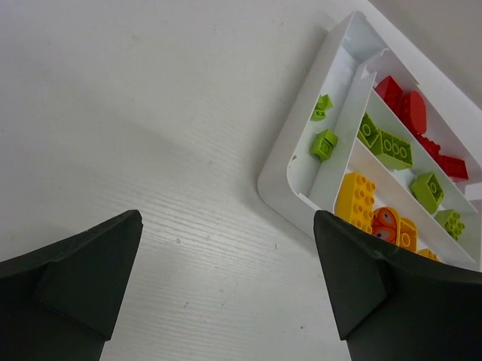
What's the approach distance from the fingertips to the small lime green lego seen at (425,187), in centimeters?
14.9 cm
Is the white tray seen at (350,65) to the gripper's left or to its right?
Right
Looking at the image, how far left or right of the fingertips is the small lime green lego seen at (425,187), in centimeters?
24.0 cm right
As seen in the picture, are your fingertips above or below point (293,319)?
Above
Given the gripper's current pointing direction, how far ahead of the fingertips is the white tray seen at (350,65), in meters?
0.277 m
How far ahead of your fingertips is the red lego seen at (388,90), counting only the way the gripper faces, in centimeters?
24.3 cm
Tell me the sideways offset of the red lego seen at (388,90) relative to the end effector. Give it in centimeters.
19.1 cm right
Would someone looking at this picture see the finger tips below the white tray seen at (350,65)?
Yes
